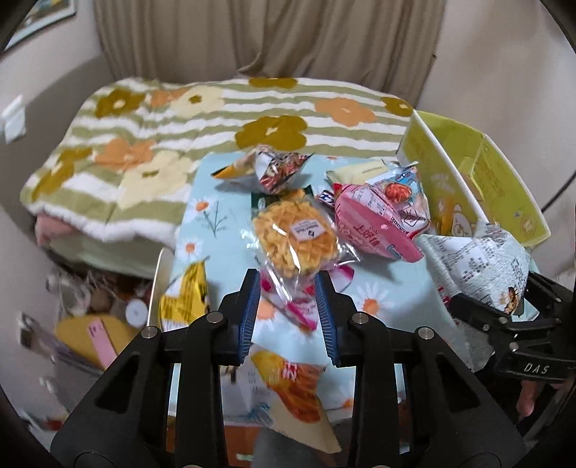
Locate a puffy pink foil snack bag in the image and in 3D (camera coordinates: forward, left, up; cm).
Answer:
(378, 223), at (22.1, -9.5, -0.3)

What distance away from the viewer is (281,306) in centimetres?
25.4

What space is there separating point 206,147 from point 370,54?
48.52 inches

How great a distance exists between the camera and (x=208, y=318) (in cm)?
7.3

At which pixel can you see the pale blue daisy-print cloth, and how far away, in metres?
(374, 288), 0.272 metres

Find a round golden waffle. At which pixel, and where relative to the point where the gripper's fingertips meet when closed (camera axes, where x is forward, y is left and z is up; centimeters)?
(295, 238), offset (8.6, -0.8, 1.8)

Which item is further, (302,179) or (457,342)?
(302,179)

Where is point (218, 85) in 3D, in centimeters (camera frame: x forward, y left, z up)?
(97.7, 37.0, 71.7)

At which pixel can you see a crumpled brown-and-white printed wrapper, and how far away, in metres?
(277,167), 0.290 metres

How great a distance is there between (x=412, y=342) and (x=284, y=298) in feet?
0.56

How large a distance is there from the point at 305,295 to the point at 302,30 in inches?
54.67

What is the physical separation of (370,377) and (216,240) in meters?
0.28

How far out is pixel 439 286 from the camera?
0.14m

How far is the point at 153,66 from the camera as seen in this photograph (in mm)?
1036

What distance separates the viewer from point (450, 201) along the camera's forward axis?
257 mm

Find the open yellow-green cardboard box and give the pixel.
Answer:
(504, 180)

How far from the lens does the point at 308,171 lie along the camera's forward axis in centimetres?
39.6

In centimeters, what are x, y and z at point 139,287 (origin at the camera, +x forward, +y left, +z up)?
(84.6, 70.2, -31.5)

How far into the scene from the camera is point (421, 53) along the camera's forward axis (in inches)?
36.28

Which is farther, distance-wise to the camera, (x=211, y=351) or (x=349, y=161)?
(x=349, y=161)

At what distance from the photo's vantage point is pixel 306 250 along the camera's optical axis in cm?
21.4

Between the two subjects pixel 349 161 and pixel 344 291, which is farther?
pixel 349 161
